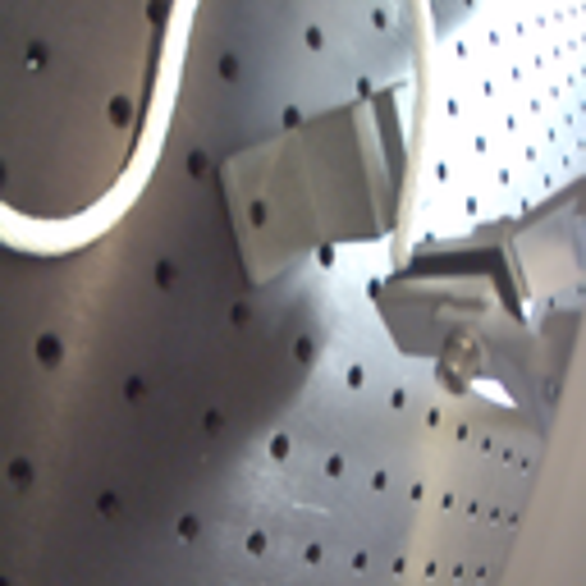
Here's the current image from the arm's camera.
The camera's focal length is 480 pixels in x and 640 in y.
**Which object has the greater depth, the point at 34,185 or the metal bracket at 322,185?**
the metal bracket at 322,185

**Which object has the greater depth, the point at 130,496 or the point at 16,135?**
the point at 130,496

**Which object has the greater depth, the point at 469,38 or the point at 34,368?**
the point at 469,38

**Depth reading at the point at 336,556? I need it in cm.**
around 16.7cm

